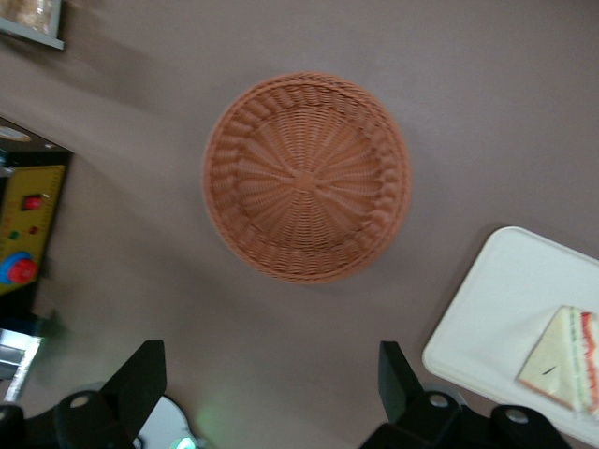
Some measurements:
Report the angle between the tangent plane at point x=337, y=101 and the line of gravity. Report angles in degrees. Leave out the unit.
26
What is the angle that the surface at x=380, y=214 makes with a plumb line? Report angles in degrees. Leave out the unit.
37
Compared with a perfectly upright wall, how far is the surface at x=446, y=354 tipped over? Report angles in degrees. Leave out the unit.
88
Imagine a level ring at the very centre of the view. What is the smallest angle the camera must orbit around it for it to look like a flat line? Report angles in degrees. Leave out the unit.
75
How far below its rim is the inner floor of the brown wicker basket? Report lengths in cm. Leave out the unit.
4.7
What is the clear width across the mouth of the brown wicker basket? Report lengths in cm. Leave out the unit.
27.1
